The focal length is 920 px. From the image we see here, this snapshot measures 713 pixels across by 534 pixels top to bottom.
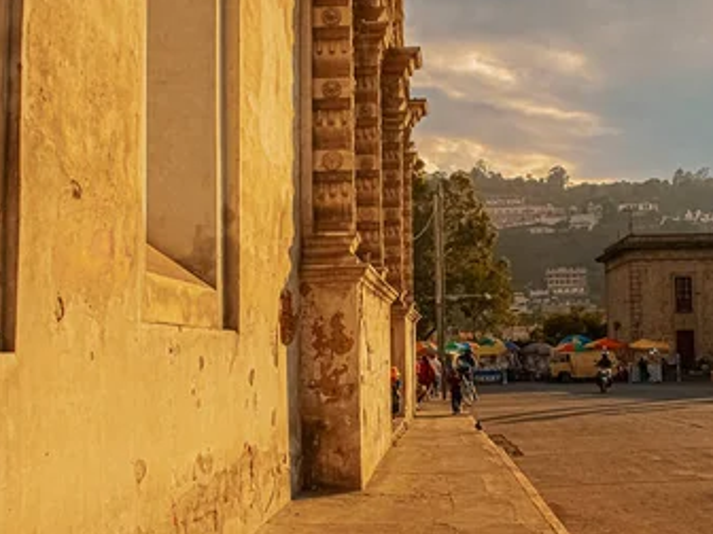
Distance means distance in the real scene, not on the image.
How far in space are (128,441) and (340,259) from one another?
518 centimetres

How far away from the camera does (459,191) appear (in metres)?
50.4

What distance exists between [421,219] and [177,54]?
139 ft

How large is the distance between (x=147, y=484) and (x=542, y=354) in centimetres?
5598

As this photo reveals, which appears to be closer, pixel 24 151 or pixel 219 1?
pixel 24 151

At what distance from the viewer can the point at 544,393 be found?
36.5 m

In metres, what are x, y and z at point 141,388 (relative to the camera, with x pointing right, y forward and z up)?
(-1.02, 4.34, -0.58)

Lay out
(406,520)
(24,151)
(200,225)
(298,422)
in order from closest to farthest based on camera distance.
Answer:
(24,151) < (200,225) < (406,520) < (298,422)

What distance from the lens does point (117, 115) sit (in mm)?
4131

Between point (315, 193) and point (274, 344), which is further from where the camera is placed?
point (315, 193)

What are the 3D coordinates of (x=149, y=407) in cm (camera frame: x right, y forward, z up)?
(-101, 446, -69)

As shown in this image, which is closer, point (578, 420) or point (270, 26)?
point (270, 26)

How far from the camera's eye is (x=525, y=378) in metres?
58.2

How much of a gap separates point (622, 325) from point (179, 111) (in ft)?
170

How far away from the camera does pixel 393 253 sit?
16802 mm

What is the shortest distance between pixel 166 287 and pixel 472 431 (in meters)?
12.5

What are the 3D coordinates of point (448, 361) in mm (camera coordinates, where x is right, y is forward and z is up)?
(3410, 33905, -3496)

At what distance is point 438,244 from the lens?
35.7 m

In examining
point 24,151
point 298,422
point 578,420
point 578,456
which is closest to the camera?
point 24,151

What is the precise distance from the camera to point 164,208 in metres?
6.22

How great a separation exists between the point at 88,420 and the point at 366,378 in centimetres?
648

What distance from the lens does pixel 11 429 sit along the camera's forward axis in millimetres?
3058

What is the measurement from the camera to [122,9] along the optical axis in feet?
13.8
